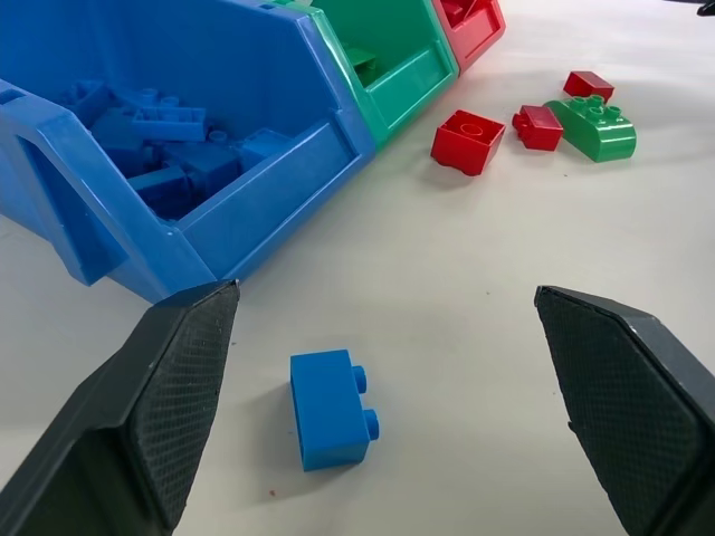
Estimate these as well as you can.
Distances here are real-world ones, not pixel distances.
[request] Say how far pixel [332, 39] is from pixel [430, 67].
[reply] approx. 0.09 meters
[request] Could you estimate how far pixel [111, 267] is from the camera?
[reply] approx. 0.16 meters
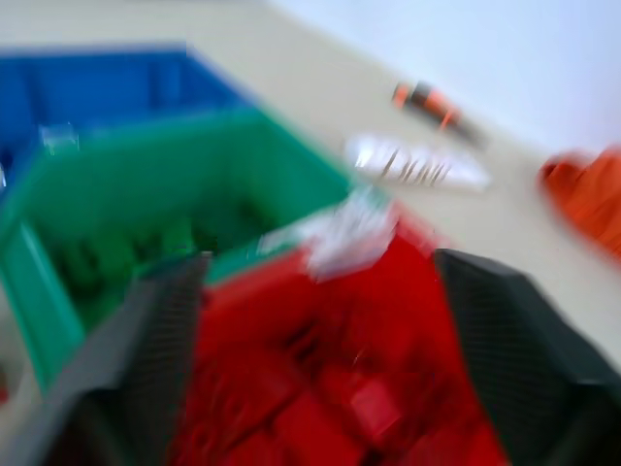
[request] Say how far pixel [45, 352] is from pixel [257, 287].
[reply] approx. 0.10 meters
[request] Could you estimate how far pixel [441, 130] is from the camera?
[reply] approx. 0.51 meters
